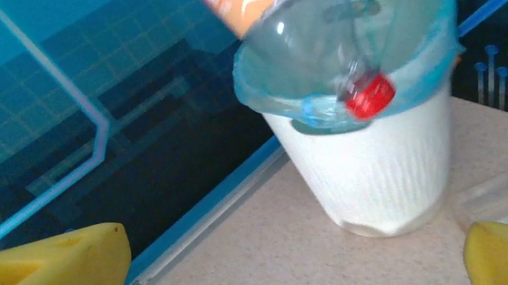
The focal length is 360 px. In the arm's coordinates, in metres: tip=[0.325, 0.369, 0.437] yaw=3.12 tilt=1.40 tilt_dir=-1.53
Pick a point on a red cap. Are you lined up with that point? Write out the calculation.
Red cap: pixel (370, 100)
Spot straight below the gripper: below the picture
Error right in the picture ≈ 0.029 m
Error up in the picture ≈ 0.112 m
Picture right, in the arm's axes = (cos(yaw), sin(yaw)) = (cos(3.12), sin(3.12)) = (-1.000, 0.022)
Picture up, in the arm's axes = (-sin(yaw), cos(yaw)) = (-0.022, -1.000)
Move = error right * picture right + error up * picture up = 0.029 * (-1.000, 0.022) + 0.112 * (-0.022, -1.000) = (-0.031, -0.111) m
Target = tip + move = (0.325, 0.369) + (-0.031, -0.111) = (0.294, 0.258) m
Length of the move = sqrt((-0.031)^2 + (-0.111)^2) = 0.115 m
Lined up (within 0.02 m)? 0.115 >= 0.02, so no
